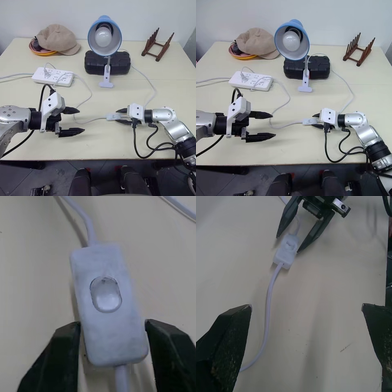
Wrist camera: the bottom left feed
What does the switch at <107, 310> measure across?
about 0.5 inches
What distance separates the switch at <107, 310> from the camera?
about 3.6 inches
